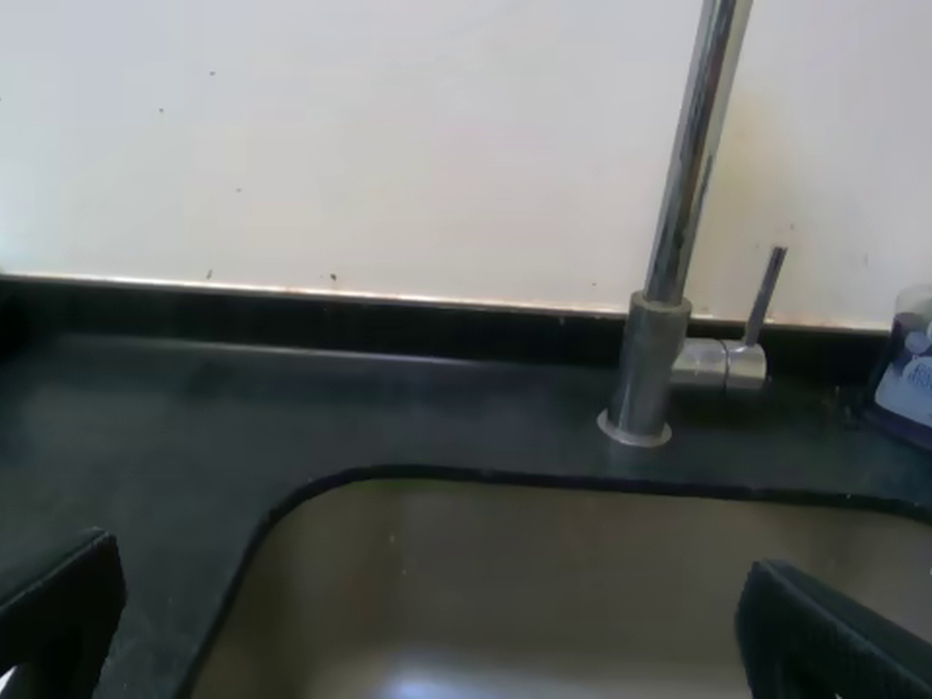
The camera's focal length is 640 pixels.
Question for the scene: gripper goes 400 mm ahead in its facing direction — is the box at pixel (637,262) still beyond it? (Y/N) Not in frame.
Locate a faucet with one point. (678,232)
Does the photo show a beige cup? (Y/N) N.
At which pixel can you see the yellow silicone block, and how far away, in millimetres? No yellow silicone block in view.
